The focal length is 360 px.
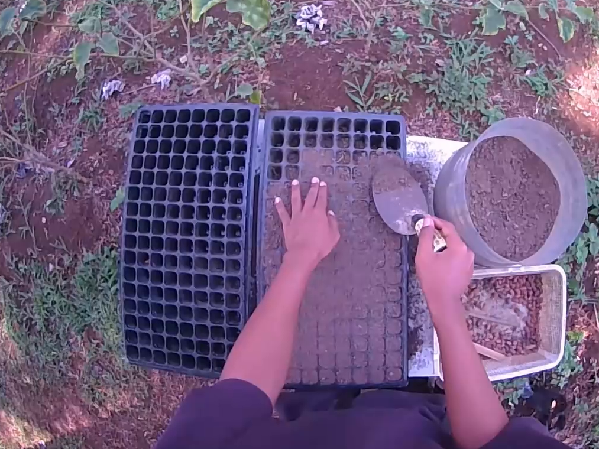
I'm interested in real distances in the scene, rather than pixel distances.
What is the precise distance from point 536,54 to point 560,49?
0.666 ft

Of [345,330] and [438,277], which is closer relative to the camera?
[438,277]

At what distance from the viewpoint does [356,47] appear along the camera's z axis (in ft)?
4.74

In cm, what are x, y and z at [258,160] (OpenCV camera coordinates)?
(-8.2, -12.3, 70.1)

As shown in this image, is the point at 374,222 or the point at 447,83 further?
the point at 447,83

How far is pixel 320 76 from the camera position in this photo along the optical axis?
4.647ft

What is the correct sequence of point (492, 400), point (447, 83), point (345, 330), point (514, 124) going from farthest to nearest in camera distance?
point (447, 83)
point (345, 330)
point (514, 124)
point (492, 400)

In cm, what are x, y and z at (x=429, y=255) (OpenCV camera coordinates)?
(17.2, 4.4, 46.1)

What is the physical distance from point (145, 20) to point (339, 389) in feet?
6.47

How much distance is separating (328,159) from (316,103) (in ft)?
2.74

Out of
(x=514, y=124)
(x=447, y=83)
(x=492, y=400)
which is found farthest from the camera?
(x=447, y=83)

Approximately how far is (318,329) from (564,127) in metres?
1.61

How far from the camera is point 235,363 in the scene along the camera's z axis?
0.41 m

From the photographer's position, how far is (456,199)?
53.8 centimetres

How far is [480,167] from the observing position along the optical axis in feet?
1.90

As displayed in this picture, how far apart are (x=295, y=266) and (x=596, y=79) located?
2.08 metres

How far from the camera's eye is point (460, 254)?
17.49 inches

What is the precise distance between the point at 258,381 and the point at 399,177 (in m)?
0.43

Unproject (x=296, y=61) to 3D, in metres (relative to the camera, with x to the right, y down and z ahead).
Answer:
(-0.034, -0.705, 1.480)

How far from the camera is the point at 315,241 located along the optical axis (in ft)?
1.79

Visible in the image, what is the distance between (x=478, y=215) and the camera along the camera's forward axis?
1.871ft

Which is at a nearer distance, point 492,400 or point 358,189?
point 492,400

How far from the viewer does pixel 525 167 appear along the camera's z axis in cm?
58.2
